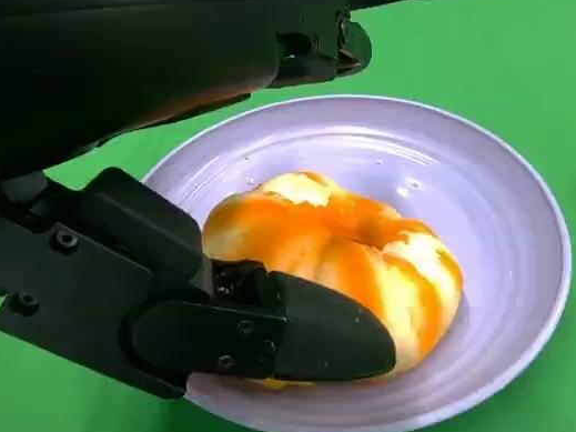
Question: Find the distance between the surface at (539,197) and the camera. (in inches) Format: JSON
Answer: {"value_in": 7.2}

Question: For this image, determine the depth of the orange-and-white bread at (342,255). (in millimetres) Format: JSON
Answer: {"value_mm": 154}

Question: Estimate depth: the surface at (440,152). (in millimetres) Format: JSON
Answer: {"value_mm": 228}

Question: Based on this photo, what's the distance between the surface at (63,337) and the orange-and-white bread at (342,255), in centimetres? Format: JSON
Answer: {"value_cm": 9.2}

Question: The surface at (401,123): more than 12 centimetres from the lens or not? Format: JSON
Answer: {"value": true}

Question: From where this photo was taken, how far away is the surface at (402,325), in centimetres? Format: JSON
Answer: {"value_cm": 14.7}

